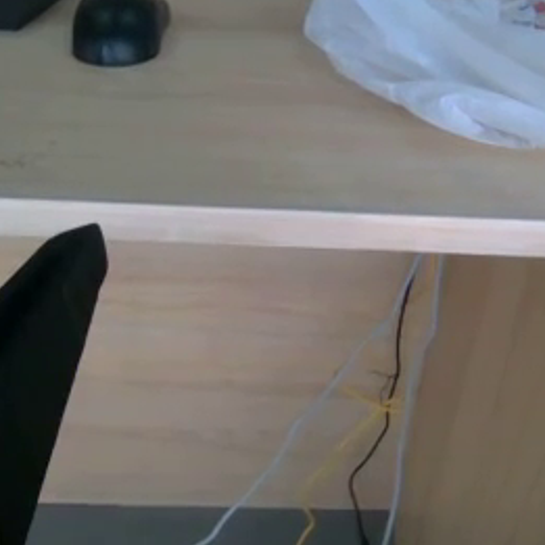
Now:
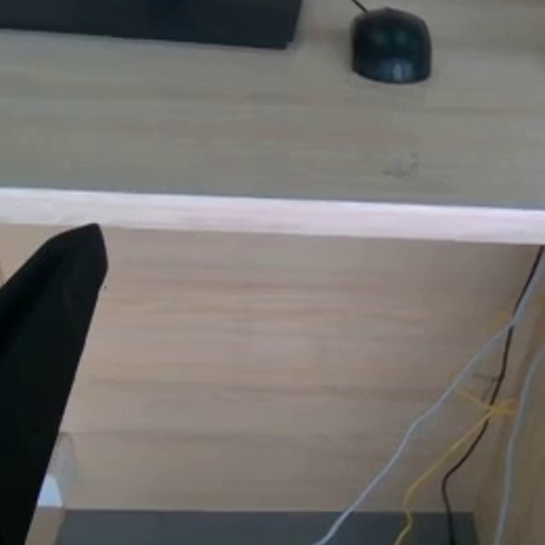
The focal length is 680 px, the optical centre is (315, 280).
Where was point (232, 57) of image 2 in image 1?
out of view
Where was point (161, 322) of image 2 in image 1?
hidden
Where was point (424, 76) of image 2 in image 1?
[147, 58]
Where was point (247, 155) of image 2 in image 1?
out of view
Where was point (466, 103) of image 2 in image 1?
[169, 87]
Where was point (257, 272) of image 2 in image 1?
[133, 264]
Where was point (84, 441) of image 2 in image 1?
out of view
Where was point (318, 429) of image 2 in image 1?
[218, 424]
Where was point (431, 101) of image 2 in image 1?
[131, 85]
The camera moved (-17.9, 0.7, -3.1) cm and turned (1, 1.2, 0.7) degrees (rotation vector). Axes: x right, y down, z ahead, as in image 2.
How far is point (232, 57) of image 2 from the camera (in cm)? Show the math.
Same point in image 1: out of view, so can't triangulate
Estimated depth ≈ 44.4 cm
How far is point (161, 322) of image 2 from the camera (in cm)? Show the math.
Same point in image 1: hidden, so can't triangulate
Estimated depth ≈ 96.8 cm
